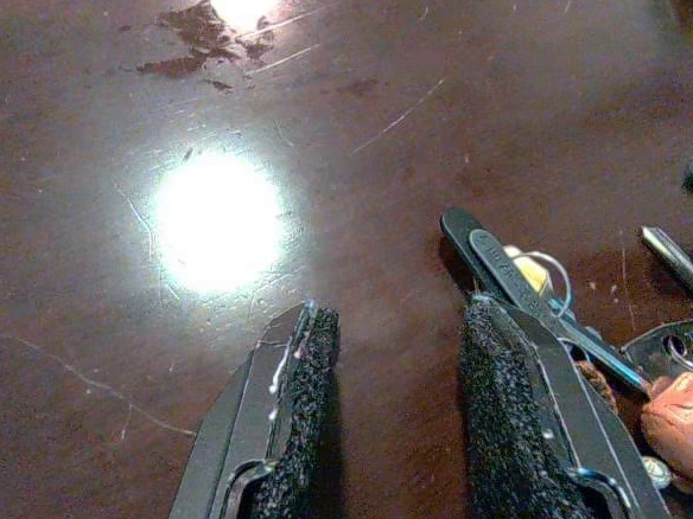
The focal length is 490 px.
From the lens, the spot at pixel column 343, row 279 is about 5 inches away.
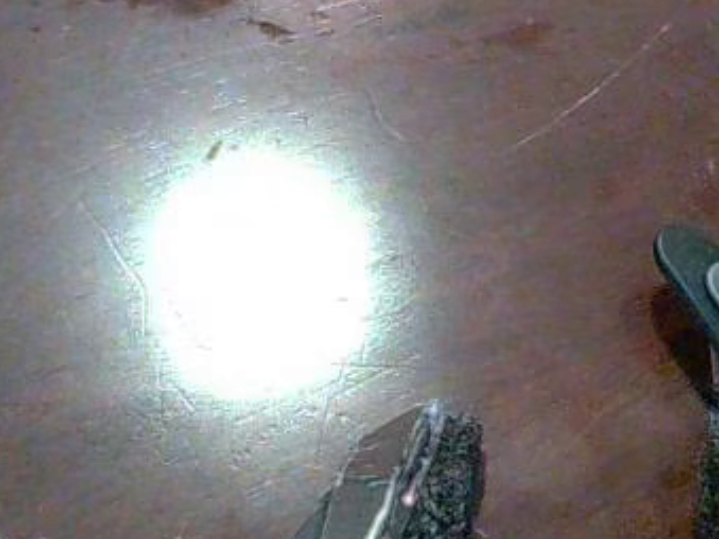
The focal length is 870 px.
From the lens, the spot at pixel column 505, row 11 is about 6 inches away.
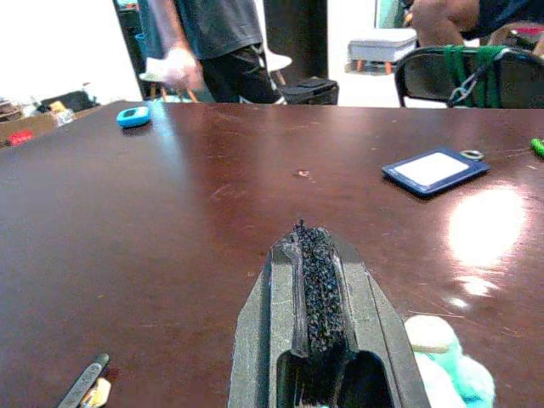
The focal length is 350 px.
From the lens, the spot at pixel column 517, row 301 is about 9 inches away.
